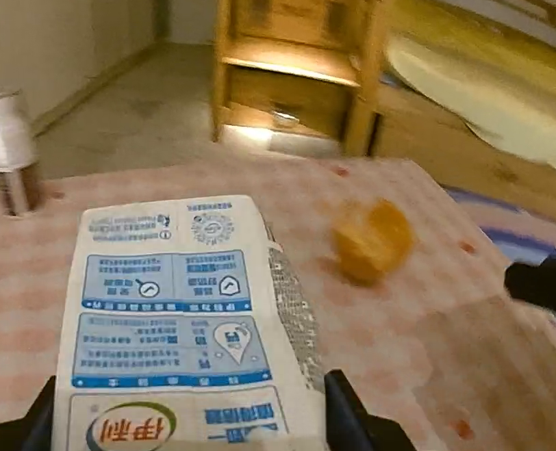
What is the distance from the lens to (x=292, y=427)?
0.089 metres

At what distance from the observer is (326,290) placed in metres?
0.250

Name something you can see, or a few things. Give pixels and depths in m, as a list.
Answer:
- peel (374, 241): 0.250 m

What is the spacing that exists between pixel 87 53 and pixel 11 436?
1.787 meters

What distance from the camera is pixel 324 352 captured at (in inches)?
8.38

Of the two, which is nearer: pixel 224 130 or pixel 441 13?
pixel 224 130

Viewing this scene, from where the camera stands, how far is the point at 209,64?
2.104 meters

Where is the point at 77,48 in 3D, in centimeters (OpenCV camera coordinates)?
(-74.3, -72.4, 141.7)

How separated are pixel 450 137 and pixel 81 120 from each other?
1276 mm

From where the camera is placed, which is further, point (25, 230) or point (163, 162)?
point (163, 162)

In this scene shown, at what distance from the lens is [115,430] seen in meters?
0.081

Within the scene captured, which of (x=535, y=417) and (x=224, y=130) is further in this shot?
(x=224, y=130)

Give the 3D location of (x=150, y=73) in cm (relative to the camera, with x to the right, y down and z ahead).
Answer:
(-58.8, -76.1, 191.3)

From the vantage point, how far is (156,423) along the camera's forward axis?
85mm

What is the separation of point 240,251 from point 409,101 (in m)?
1.210

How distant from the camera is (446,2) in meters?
2.201

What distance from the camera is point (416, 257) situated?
292mm

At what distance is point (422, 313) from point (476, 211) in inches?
45.65
